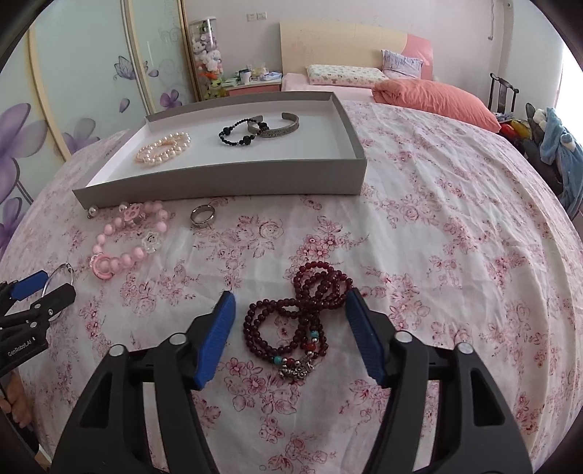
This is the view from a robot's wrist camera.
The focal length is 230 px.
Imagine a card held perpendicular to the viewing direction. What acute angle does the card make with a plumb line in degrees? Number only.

51

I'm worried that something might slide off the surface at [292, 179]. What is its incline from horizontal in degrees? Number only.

86

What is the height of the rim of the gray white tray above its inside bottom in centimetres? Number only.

3

